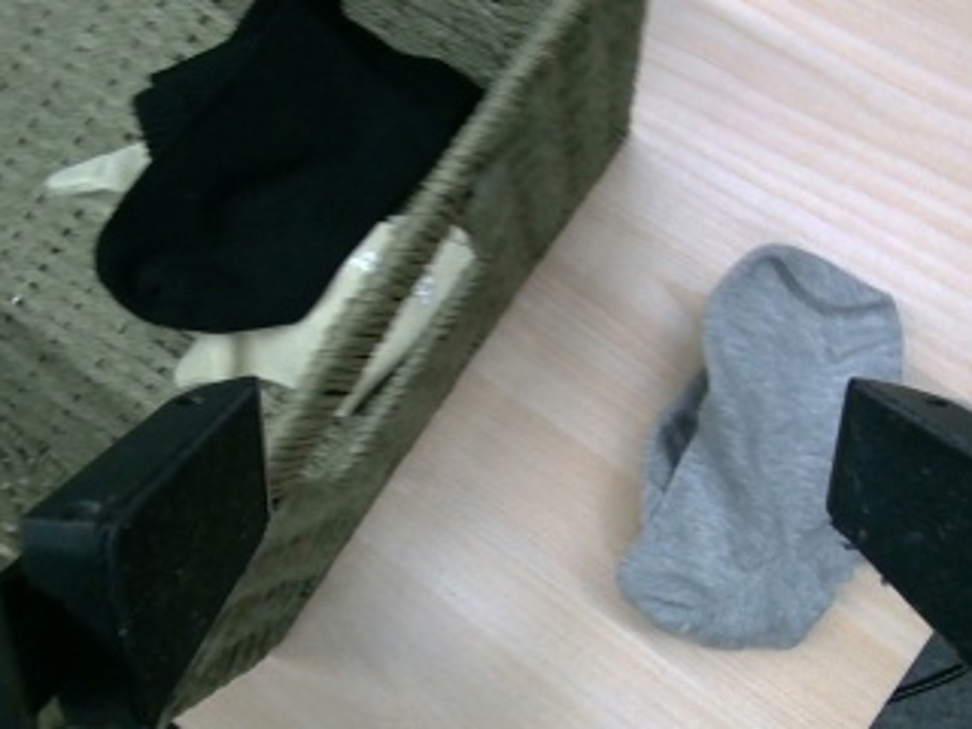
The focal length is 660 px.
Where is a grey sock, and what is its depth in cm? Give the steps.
Location: (763, 444)
Endpoints: (718, 648), (811, 252)
Size in the image = sqrt((811 - 718)^2 + (648 - 252)^2) = 407 px
Physical size: about 13.7 cm
Distance = focal length * physical size / size in the image = 660 * 13.7 / 407 = 22.2 cm
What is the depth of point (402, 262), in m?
0.15
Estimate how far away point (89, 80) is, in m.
0.30
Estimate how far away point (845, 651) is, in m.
0.23
